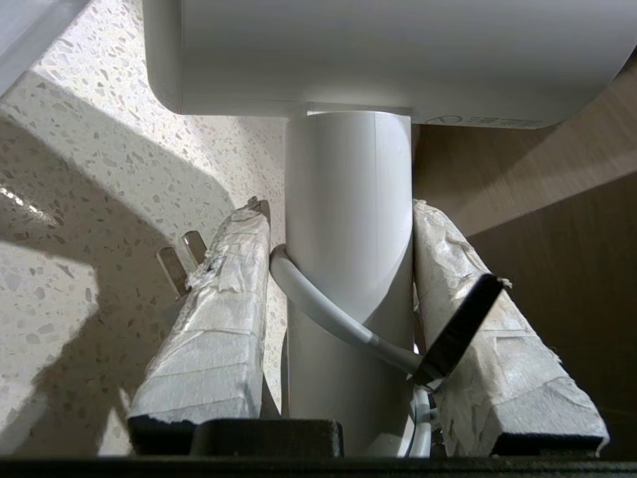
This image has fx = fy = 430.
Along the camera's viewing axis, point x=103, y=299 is 15.0cm out.
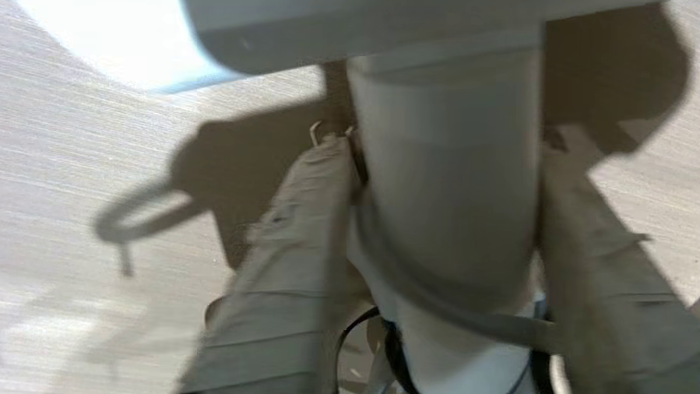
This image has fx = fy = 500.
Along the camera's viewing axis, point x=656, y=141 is 14.0cm out.
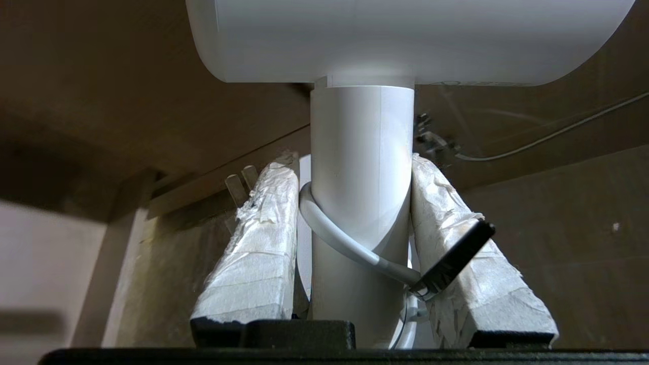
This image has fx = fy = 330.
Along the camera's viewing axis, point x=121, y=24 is 28.9cm out.
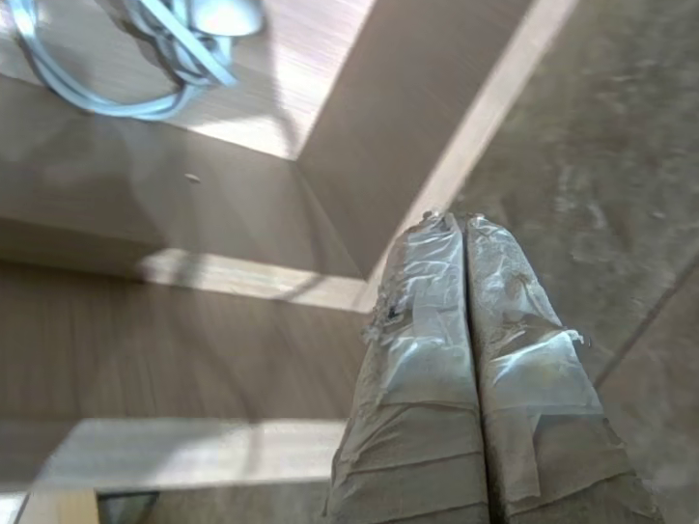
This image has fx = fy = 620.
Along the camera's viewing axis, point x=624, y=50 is 34.5cm out.
